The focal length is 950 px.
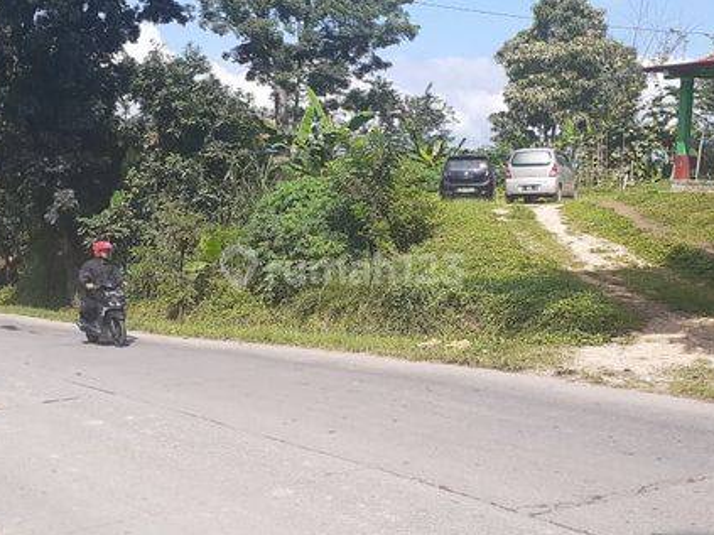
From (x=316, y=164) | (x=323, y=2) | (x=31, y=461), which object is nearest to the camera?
(x=31, y=461)

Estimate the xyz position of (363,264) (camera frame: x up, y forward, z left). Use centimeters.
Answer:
(6, 1708, -12)

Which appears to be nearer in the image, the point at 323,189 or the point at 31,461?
the point at 31,461

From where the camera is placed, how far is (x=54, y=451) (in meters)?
7.04

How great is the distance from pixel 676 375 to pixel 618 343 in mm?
1769

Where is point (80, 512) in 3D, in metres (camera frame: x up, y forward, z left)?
(-1.44, 5.53, 1.63)

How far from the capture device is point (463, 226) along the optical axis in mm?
19901

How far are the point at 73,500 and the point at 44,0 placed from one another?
21667 mm

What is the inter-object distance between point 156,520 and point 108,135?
22988mm

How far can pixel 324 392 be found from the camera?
935 centimetres

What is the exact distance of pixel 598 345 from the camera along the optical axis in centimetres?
1139

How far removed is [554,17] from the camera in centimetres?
4806

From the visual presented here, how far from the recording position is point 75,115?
84.3 ft

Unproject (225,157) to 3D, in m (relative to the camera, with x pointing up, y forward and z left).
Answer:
(2.97, 25.57, 3.56)

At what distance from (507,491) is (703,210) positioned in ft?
50.5

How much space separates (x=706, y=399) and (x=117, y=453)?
5.13 m

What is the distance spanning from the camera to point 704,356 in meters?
10.4

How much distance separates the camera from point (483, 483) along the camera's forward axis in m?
5.91

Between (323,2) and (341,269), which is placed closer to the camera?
(341,269)

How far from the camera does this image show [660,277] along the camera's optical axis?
14.6 metres

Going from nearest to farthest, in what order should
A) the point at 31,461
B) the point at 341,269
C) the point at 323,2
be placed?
the point at 31,461 < the point at 341,269 < the point at 323,2

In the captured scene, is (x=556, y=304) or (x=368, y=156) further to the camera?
(x=368, y=156)

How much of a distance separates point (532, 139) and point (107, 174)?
26869 mm
